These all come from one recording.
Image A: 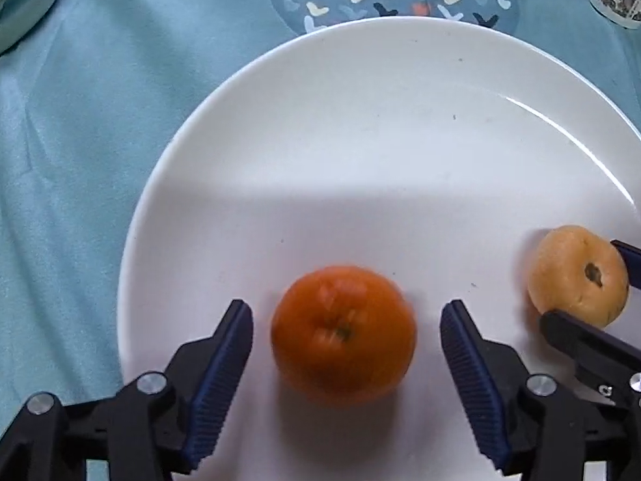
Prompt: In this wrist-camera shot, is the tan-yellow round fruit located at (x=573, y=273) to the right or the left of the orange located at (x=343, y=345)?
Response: Right

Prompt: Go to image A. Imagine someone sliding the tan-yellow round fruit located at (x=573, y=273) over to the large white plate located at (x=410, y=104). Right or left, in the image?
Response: Left

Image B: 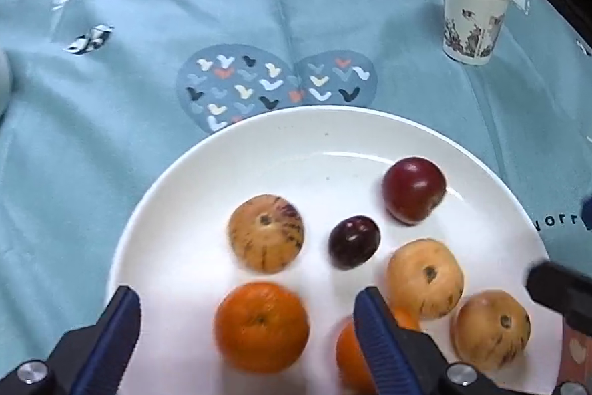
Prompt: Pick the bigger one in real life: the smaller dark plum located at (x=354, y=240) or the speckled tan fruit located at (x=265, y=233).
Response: The speckled tan fruit

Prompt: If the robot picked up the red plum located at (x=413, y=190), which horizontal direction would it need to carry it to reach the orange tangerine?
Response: Left

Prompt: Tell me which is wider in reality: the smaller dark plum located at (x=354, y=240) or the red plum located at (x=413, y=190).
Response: The red plum

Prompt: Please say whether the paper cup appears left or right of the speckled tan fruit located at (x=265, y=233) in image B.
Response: Right

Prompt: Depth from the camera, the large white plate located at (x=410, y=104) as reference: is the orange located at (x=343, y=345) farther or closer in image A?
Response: Closer

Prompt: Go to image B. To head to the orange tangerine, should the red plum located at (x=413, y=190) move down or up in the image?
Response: Down

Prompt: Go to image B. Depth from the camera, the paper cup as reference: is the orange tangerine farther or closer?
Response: Closer

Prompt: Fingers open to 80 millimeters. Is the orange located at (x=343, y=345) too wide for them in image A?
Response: No

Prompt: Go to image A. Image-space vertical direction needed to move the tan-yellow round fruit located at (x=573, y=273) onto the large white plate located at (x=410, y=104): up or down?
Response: Up

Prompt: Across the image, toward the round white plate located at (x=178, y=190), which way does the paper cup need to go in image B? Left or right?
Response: Left

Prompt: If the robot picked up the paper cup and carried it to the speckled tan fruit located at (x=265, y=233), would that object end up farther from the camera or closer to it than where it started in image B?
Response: Closer

